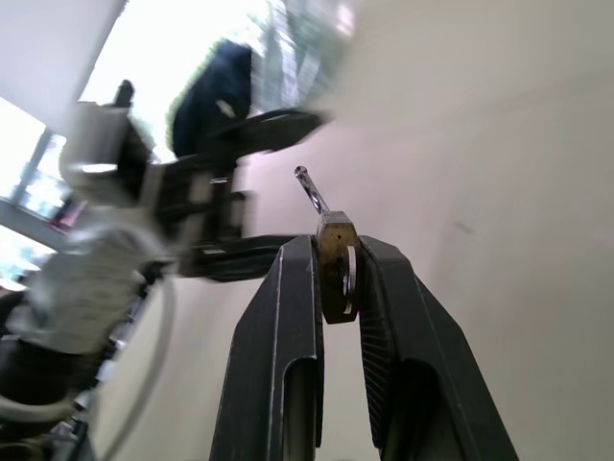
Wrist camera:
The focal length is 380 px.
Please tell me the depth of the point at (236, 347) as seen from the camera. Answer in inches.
Roughly 2.5 inches.
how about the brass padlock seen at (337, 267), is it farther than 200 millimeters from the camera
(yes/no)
No.
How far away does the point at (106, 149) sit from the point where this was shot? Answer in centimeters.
Roughly 16.6 centimeters.
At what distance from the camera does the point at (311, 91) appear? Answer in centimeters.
Roughly 50.0 centimeters.
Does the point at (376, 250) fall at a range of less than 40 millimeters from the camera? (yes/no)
No.
